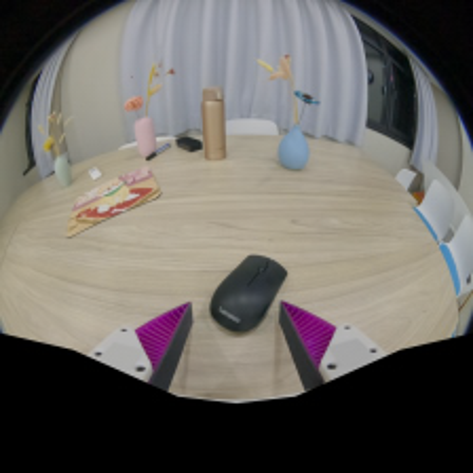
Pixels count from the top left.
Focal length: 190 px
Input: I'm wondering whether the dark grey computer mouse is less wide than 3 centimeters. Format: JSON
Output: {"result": false}
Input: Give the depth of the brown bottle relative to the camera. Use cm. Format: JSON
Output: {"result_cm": 36.9}
